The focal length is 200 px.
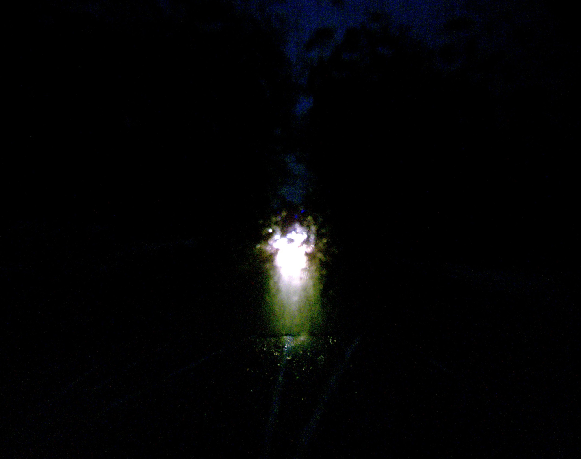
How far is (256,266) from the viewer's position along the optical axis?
9926 millimetres

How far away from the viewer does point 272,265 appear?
10.2m

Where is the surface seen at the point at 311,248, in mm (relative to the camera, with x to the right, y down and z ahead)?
(1851, 1548, 18588)

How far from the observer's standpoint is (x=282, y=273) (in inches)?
317

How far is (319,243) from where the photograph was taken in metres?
23.6

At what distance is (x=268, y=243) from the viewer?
25506 millimetres

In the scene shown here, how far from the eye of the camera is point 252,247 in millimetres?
13427

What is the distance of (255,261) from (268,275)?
10.7 feet

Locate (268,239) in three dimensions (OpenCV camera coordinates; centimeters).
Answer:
(-306, 97, 2730)

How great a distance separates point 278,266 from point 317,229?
206 ft

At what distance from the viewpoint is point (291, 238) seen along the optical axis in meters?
19.2

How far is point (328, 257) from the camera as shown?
41.4 feet

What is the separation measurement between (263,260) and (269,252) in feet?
13.5

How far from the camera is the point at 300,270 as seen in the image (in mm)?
8807

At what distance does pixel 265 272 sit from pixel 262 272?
11 cm

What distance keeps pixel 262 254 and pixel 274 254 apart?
133cm

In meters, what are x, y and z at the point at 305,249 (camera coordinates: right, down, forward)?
(1.18, 1.55, 17.58)
